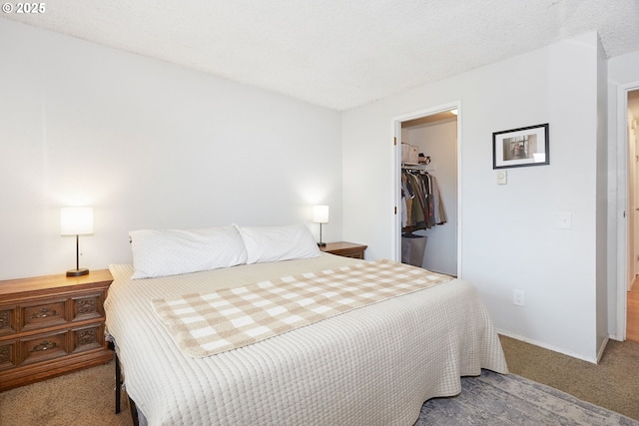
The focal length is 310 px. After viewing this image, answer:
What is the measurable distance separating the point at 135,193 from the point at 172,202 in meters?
0.29

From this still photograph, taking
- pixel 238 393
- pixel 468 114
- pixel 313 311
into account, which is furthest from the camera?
pixel 468 114

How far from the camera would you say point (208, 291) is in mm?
1766

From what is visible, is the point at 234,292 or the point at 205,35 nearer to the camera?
the point at 234,292

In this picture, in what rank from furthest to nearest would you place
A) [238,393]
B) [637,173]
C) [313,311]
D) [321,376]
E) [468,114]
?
[637,173] > [468,114] > [313,311] > [321,376] > [238,393]

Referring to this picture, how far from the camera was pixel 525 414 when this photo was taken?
1631 millimetres

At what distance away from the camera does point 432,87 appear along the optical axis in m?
3.04

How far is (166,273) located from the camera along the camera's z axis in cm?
213

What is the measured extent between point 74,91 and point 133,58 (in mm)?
524

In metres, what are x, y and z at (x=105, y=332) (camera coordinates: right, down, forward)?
(-1.42, 0.80, 2.04)

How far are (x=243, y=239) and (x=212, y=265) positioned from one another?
39 cm

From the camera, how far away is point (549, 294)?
7.78 ft

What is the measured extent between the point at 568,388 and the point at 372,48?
2.64m

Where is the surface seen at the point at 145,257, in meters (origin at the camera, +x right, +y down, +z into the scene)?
(-1.20, 0.31, 2.12)

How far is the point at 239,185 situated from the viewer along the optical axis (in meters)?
3.13

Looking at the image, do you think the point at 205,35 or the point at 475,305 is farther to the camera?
the point at 205,35

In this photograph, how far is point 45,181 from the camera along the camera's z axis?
7.23ft

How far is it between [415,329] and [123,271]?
6.68 ft

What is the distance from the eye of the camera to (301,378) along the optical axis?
106cm

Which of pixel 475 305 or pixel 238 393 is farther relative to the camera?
pixel 475 305

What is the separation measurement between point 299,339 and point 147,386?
20.1 inches

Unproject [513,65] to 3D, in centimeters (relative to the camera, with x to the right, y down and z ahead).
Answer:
(158, -121, 251)

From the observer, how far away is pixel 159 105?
2.65m
